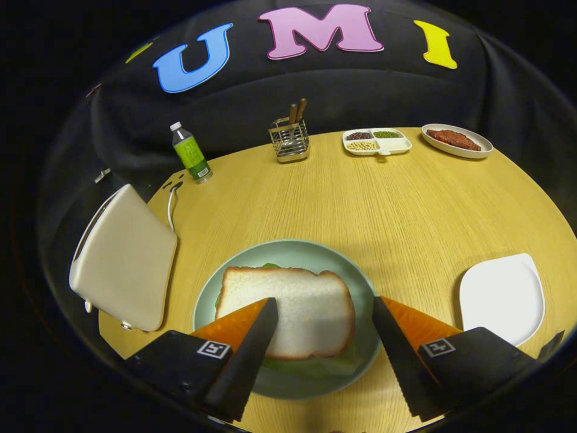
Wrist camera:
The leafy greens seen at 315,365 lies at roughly 12.3 cm from the camera.
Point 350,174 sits 34.5 cm from the camera.
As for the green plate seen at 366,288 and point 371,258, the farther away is point 371,258.
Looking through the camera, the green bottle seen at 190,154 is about 46.5 cm away.
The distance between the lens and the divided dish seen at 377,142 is 37.8 cm.
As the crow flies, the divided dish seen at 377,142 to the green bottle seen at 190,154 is 46.9 cm.
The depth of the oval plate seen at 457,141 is 30.9 cm.
